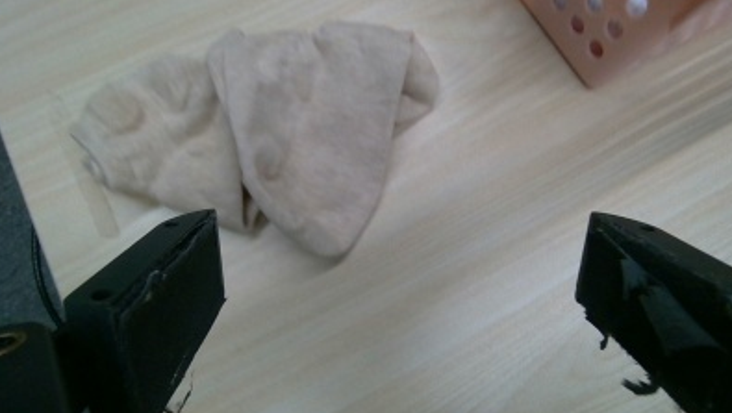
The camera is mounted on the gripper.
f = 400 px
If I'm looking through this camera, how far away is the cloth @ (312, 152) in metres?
0.204 metres

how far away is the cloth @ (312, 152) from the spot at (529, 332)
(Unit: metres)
0.135 metres

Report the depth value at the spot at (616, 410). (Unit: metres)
0.179 metres

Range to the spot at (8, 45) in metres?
0.217 metres

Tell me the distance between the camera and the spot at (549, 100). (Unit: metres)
0.211 metres

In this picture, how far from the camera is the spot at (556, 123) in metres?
0.208 metres

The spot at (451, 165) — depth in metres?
0.203 metres

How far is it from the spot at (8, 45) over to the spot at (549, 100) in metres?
0.293 metres

